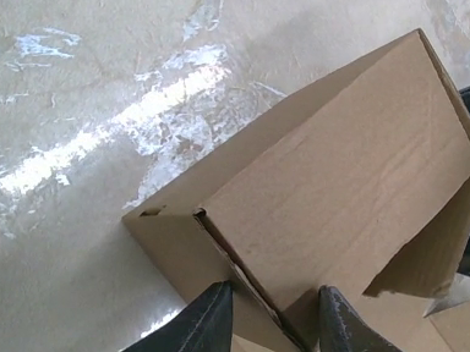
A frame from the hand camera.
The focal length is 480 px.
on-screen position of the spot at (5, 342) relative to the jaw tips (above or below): Below.
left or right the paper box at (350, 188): Right.
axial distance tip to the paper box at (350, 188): 0.029 metres.
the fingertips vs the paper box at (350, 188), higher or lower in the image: Lower.
